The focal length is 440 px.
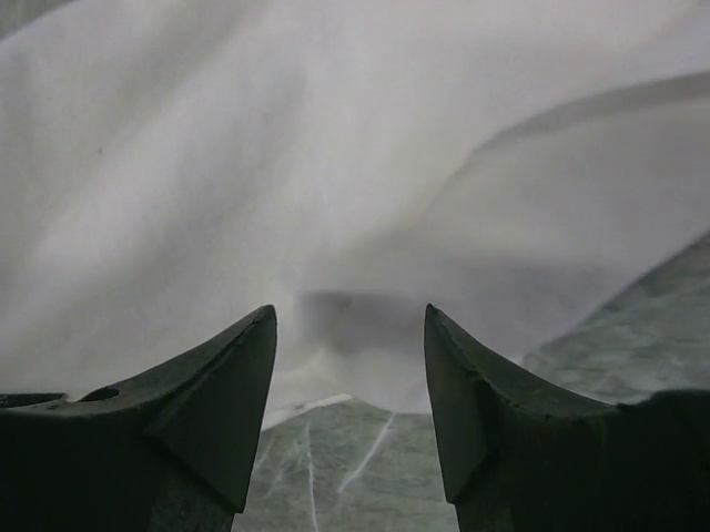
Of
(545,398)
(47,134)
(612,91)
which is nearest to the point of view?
(545,398)

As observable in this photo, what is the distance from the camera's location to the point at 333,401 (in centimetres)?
23.5

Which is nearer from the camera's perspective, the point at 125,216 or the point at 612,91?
the point at 612,91

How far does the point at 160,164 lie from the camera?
0.202m

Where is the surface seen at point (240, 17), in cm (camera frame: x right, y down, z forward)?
(-5.1, -10.2, 17.8)

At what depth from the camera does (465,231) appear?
0.190 m

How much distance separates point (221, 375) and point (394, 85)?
13.6 centimetres

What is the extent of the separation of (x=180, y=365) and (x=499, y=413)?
0.218ft

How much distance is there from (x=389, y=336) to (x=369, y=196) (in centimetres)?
6.8

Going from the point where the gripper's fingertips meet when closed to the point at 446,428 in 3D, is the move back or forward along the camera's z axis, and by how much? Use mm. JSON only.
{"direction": "back", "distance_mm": 43}

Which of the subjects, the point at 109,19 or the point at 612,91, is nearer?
the point at 612,91

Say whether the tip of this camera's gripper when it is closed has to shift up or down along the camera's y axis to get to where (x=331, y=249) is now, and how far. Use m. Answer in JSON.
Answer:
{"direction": "up", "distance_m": 0.025}

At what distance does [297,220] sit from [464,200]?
7.6 centimetres

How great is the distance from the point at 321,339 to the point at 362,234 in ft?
0.192

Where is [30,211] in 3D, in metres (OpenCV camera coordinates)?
(-0.171, -0.027, 0.221)

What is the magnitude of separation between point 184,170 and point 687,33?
207mm

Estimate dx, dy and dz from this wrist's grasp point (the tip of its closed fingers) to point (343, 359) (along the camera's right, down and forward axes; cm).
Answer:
(-0.5, 3.0, 7.2)

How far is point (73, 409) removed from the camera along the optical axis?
0.212 ft

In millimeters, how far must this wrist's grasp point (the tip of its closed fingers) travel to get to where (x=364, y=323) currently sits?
61

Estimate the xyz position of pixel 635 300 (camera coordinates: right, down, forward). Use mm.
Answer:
(118, 16, 188)

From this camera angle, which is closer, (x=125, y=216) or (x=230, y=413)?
(x=230, y=413)

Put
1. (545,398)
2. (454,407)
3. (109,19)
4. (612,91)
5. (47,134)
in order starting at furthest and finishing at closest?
(47,134) > (109,19) > (612,91) > (454,407) > (545,398)

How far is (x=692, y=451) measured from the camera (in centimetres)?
3.1

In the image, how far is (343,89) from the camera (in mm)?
182

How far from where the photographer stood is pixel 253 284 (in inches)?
8.55

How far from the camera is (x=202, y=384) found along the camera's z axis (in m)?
0.084

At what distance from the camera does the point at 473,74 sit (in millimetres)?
172
